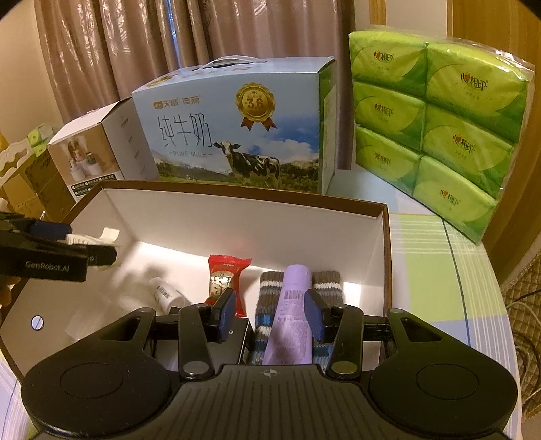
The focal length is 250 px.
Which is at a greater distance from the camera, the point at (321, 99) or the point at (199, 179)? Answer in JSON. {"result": "point at (199, 179)"}
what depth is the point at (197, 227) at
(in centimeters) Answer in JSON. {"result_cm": 27.6}
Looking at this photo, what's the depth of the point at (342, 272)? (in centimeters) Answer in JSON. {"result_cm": 25.8}
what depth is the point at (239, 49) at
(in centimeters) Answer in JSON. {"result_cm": 92.9}
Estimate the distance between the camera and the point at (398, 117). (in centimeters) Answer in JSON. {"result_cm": 29.7}
